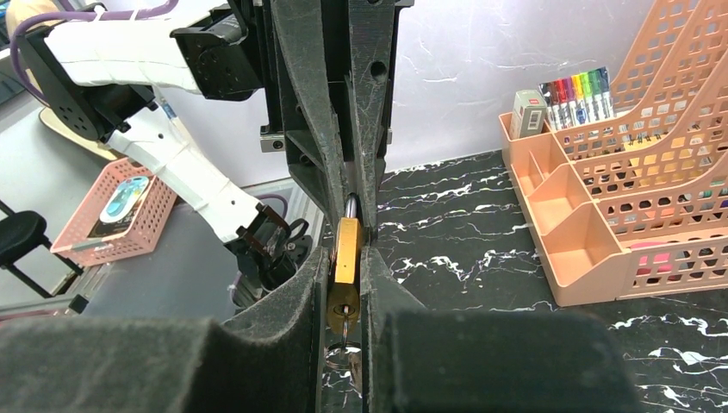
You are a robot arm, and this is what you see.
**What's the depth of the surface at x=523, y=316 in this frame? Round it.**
3 cm

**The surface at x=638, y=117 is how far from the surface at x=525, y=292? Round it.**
31 cm

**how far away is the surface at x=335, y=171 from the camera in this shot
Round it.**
16 cm

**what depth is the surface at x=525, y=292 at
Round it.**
48 cm

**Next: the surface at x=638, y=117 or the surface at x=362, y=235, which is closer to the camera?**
the surface at x=362, y=235

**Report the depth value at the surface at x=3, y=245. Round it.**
146 cm

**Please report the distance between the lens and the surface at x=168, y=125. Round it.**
47 cm

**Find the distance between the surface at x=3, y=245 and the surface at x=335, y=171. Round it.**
192 cm

